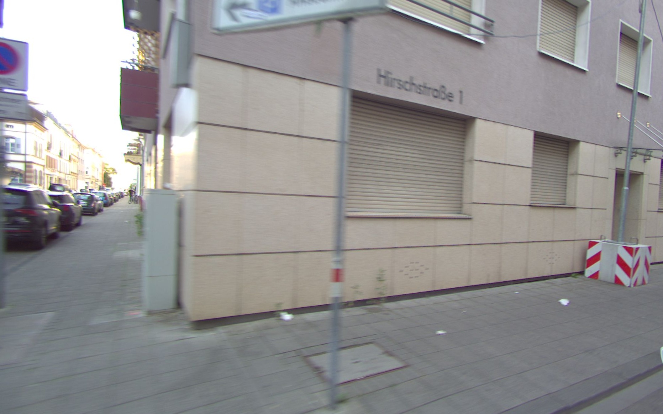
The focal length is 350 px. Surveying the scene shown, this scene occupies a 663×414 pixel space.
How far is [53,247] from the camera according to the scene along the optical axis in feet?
31.1

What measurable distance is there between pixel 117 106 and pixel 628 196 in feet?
42.2

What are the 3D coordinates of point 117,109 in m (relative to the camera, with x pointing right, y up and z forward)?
(-4.95, 2.18, 8.22)

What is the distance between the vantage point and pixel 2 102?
14.1 ft

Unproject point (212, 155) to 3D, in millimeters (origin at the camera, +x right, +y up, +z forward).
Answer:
(-1269, 530, 3757)

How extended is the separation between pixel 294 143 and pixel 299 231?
101 cm

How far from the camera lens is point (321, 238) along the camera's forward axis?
4.43m

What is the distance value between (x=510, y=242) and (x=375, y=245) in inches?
121

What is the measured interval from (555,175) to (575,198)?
25.3 inches

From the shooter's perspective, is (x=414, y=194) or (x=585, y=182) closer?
(x=414, y=194)

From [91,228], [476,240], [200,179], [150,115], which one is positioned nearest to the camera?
[200,179]

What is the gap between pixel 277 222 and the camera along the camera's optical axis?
4.14 m

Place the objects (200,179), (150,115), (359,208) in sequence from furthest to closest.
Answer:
(150,115) > (359,208) > (200,179)

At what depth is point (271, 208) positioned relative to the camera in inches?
161

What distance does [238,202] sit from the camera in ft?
12.8

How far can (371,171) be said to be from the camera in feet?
16.5

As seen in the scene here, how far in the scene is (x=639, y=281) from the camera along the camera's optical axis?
7.05 metres

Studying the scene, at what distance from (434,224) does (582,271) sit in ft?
14.4

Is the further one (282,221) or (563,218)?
(563,218)

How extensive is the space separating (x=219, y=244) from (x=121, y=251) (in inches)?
251

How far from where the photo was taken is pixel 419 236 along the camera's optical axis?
5220 mm

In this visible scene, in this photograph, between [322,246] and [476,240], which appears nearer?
[322,246]

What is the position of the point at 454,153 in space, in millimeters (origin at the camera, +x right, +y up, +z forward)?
(2060, 863, 5849)
